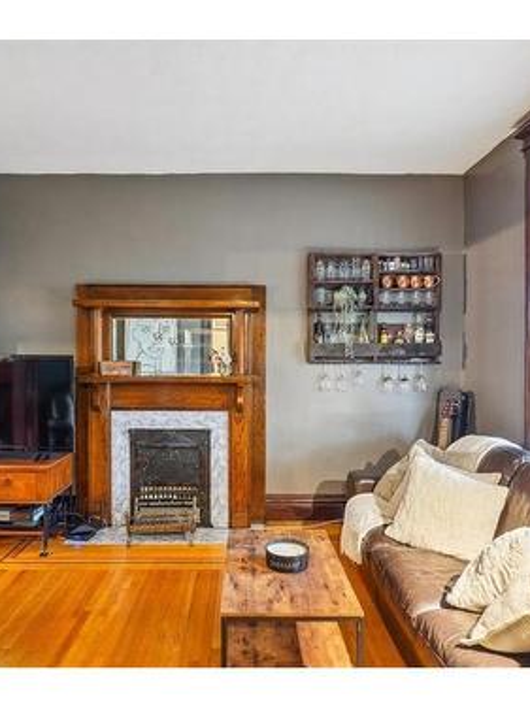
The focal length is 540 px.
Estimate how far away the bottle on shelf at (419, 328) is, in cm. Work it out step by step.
Edge pixels: (418, 314), (420, 343)
Actual size: about 23.2 cm
Size in pixels = sqrt((420 - 418)^2 + (343 - 314)^2) = 29 px
Depth = focal length * actual size / size in pixels = 540 * 23.2 / 29 = 432.0 cm
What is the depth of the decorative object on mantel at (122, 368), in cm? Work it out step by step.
Edge pixels: (99, 368), (141, 368)
Actual size: about 32.1 cm
Size in pixels = 141 - 99 = 42 px
Depth = focal length * actual size / size in pixels = 540 * 32.1 / 42 = 412.7 cm
